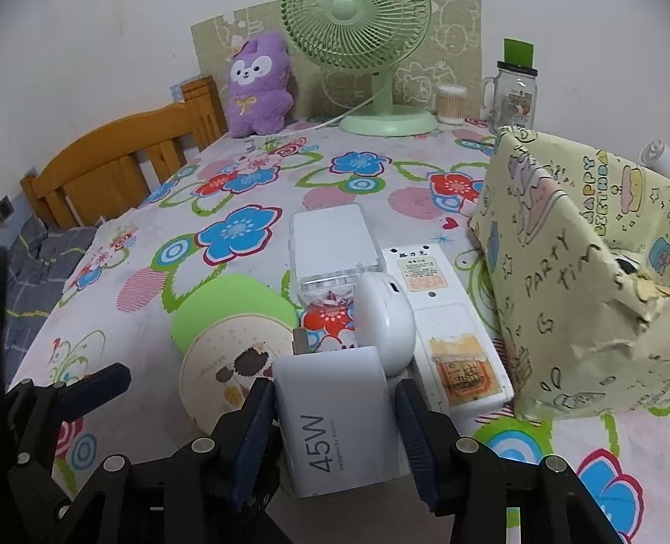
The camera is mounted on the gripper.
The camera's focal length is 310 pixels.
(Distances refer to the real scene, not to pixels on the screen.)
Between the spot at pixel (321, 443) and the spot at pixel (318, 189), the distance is 27.2 cm.
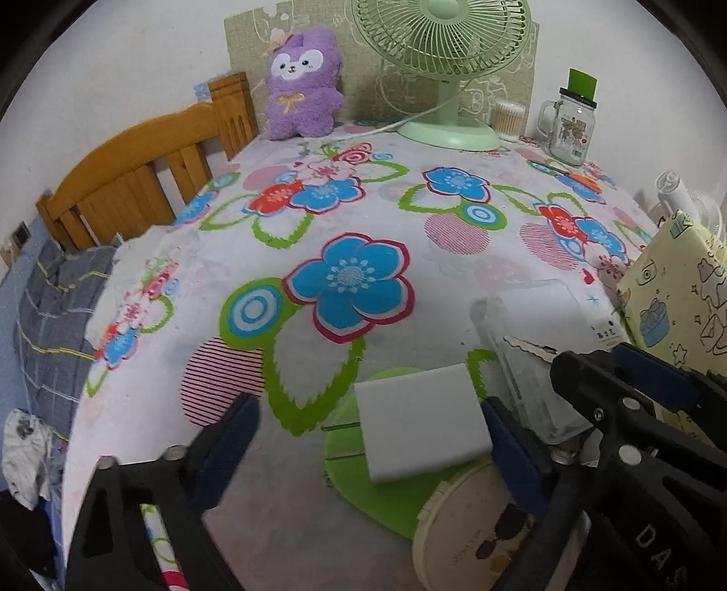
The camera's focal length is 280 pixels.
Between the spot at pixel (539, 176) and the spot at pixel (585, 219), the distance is 10.1 cm.
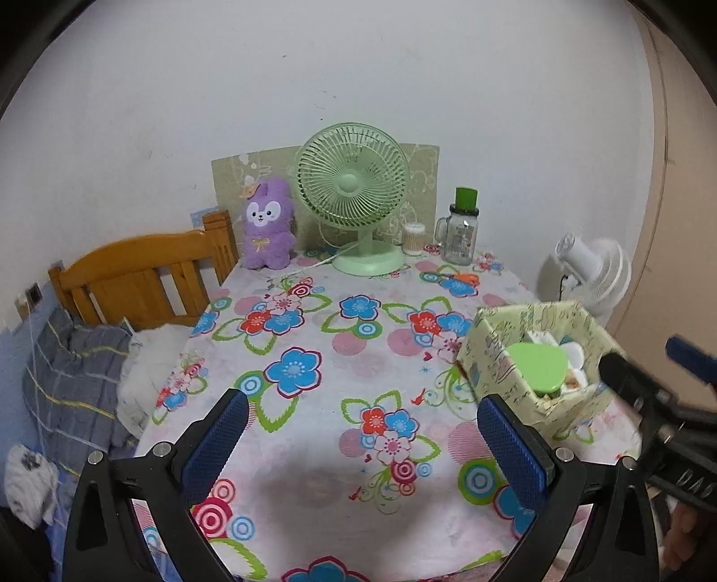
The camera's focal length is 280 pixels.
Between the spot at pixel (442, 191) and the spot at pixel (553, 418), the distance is 64.3 cm.
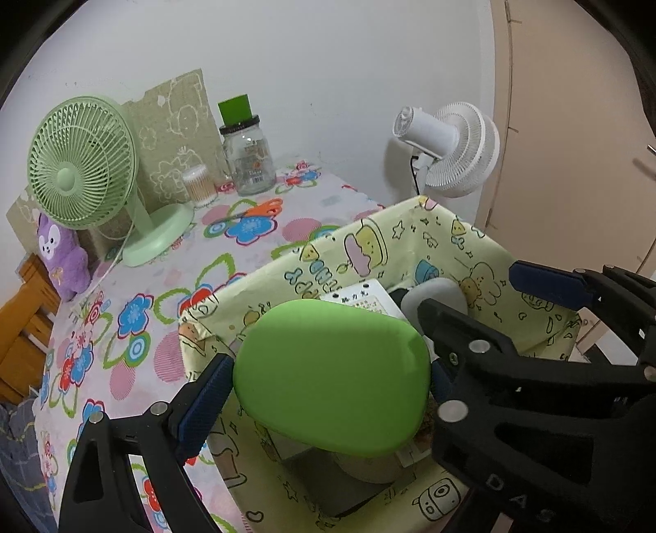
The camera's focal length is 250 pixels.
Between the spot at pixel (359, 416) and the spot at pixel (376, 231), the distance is 12.1 cm.
